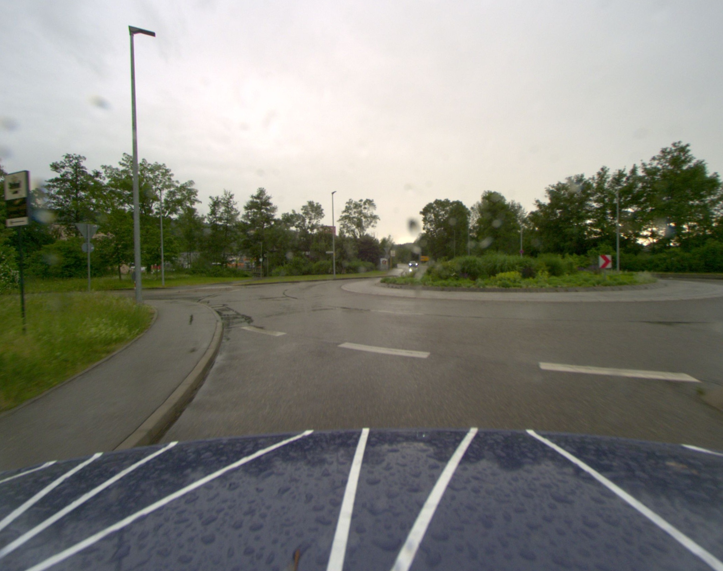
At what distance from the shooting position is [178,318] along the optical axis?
9.04m

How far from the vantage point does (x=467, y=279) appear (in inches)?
571

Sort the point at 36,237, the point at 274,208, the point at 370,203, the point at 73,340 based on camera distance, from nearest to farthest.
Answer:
the point at 73,340
the point at 36,237
the point at 274,208
the point at 370,203

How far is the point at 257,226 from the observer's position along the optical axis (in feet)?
185

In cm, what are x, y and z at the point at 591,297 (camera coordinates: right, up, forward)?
(788, -42, 1087)

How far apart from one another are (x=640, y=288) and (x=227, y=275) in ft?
144

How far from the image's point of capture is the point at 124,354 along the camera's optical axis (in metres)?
5.46

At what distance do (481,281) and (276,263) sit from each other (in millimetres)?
45348

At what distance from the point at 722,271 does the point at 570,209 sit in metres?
14.9

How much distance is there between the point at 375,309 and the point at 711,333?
7.65 m

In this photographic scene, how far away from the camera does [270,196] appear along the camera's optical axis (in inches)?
2327

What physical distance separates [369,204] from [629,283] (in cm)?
6139

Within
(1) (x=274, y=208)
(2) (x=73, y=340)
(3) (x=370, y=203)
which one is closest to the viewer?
(2) (x=73, y=340)

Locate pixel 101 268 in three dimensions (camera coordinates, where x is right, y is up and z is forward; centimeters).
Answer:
(-2654, 179, 3303)

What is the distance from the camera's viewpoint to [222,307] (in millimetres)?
12095

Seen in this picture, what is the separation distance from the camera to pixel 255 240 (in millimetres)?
59605

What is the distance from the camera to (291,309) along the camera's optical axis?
1079 cm

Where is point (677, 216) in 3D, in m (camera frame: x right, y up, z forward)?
(28.27, 6.18, 27.93)

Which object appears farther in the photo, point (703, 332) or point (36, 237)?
point (36, 237)

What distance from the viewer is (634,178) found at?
106 ft

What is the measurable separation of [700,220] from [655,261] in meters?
14.8

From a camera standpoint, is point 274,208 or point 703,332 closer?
point 703,332

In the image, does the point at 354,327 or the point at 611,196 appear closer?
the point at 354,327
